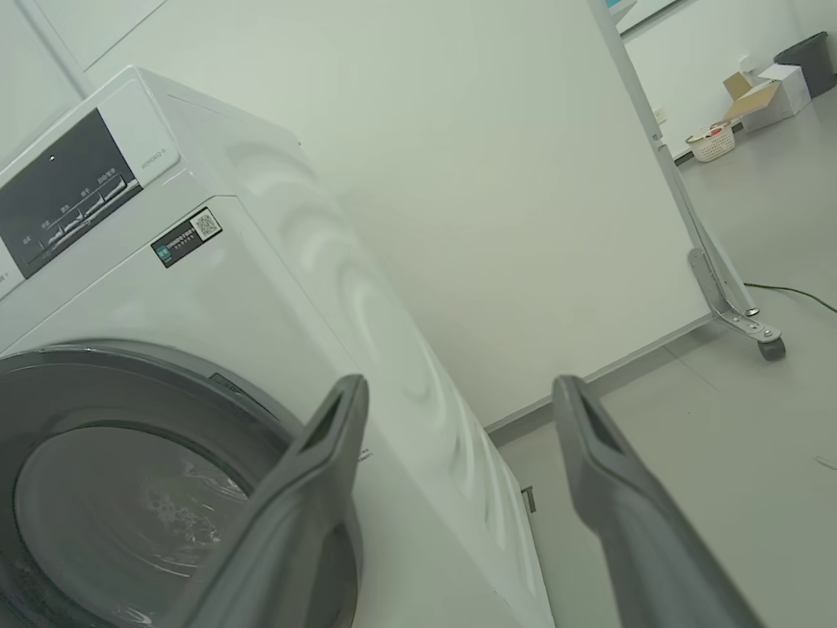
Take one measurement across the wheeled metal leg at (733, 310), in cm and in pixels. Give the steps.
Physical size ≈ 24.6 cm
Edges: (689, 264), (780, 358)
Size in pixels = √((780 − 689)² + (358 − 264)²) = 131 px
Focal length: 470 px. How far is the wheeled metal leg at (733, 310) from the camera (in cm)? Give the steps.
Depth = focal length × physical size / size in pixels = 470 × 24.6 / 131 = 88.3 cm
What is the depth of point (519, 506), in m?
0.81
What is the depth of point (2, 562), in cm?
48.8
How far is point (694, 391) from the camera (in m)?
0.93
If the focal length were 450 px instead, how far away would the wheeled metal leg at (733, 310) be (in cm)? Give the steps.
Depth = focal length × physical size / size in pixels = 450 × 24.6 / 131 = 84.5 cm
